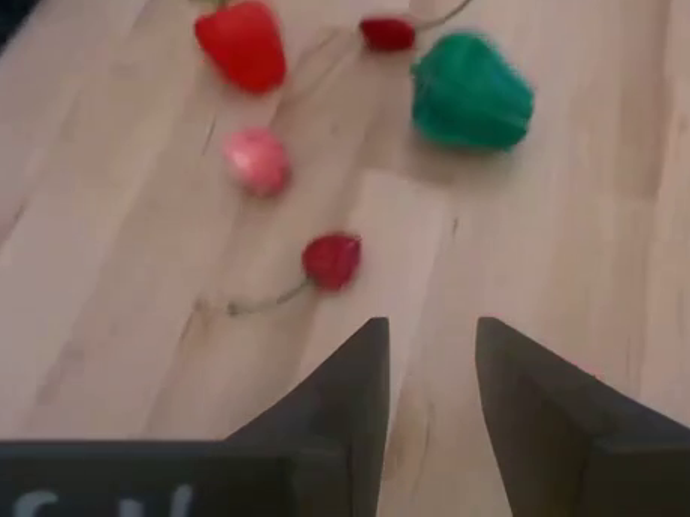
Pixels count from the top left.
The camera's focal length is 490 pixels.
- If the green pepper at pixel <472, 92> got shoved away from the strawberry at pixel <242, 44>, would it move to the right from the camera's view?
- yes
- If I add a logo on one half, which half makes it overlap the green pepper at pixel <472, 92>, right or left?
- right
